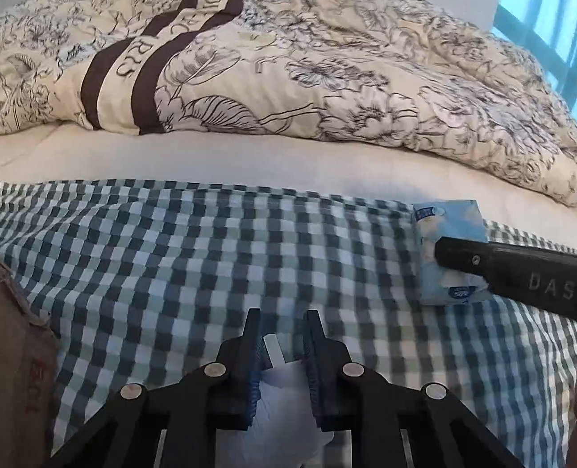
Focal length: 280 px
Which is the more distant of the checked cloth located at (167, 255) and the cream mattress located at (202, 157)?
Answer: The cream mattress.
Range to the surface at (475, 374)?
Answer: About 12.5 cm.
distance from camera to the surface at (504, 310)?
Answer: About 15.9 cm.
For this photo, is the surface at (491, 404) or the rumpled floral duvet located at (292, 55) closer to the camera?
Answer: The surface at (491, 404).
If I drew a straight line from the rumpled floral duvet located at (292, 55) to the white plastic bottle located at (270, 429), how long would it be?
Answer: About 36.2 cm.
